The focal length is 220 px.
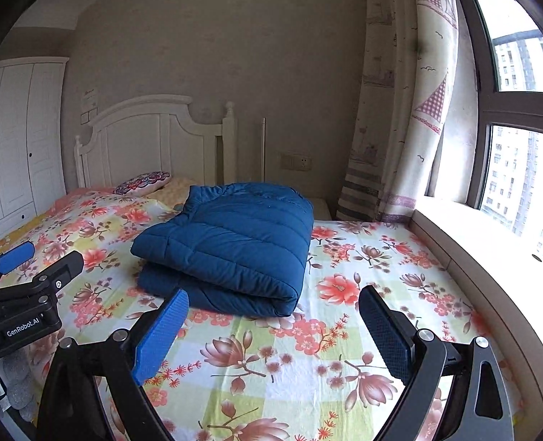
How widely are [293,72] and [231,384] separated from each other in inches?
52.75

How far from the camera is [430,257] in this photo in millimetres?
425

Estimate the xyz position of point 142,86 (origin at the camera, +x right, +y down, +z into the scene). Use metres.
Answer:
(-0.903, -0.946, 1.152)

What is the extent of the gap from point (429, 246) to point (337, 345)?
1.335 feet

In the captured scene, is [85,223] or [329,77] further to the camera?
[329,77]

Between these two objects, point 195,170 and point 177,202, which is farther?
point 195,170

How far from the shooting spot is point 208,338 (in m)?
0.25

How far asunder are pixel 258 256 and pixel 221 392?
0.17 meters

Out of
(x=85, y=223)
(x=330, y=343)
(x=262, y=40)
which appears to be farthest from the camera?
(x=262, y=40)

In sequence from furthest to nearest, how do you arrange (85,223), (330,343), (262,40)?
(262,40)
(85,223)
(330,343)

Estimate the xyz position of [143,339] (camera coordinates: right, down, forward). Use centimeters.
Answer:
(-4.8, 4.3, 6.3)

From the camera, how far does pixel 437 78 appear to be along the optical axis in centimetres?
35.9

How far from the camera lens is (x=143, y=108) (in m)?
1.17

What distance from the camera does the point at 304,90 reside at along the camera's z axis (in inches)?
42.68

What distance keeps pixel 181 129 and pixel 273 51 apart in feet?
2.37

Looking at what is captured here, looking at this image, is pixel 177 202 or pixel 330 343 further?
pixel 177 202

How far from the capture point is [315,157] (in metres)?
1.22

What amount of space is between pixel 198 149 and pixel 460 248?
1.33 metres

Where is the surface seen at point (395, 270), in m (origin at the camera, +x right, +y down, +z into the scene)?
(0.252, 0.099, 0.391)

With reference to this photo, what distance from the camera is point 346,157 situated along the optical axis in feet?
3.92

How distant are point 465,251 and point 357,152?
2.295 ft

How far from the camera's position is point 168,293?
29.7 cm

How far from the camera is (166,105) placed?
1.15 m
